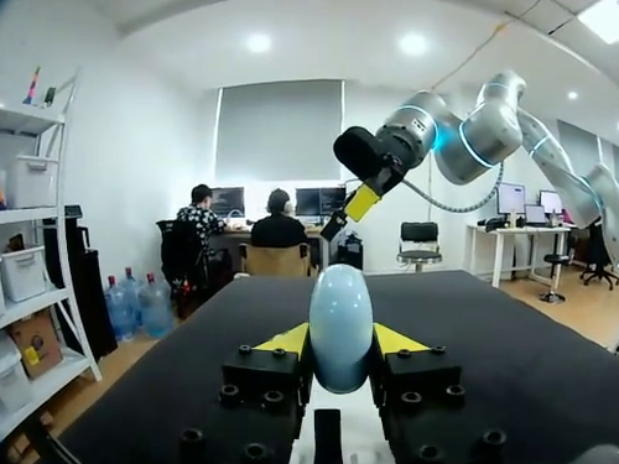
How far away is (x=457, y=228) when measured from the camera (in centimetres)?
271.4

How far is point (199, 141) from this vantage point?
2972mm

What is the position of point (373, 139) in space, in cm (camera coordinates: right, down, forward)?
(9.1, -13.6, 35.6)

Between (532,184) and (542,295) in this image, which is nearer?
(542,295)

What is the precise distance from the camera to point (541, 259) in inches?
98.30

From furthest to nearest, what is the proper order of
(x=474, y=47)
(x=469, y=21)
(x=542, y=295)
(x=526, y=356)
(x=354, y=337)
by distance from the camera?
(x=542, y=295), (x=474, y=47), (x=469, y=21), (x=526, y=356), (x=354, y=337)

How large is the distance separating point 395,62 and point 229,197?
2.343 metres

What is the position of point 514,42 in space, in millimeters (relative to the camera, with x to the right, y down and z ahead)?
(1787, -1746, 1319)

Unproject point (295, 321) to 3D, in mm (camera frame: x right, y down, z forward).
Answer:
(-28, 159, 447)

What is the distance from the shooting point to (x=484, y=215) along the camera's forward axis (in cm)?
249.9

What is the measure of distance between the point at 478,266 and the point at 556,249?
1.228m

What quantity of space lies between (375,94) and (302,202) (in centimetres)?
158.6

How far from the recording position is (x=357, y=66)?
7.995 feet

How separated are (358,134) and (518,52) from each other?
2.708m

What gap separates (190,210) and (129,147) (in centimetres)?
85.8

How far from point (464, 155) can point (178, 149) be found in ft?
9.787

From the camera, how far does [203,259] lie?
2004 millimetres

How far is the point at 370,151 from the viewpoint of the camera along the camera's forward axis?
0.353 metres

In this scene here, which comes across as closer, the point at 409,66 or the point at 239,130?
the point at 409,66

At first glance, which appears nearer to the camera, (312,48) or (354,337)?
(354,337)

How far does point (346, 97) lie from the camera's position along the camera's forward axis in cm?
279.7

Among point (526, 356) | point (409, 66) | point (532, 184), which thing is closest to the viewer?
point (526, 356)

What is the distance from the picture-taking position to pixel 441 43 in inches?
68.85
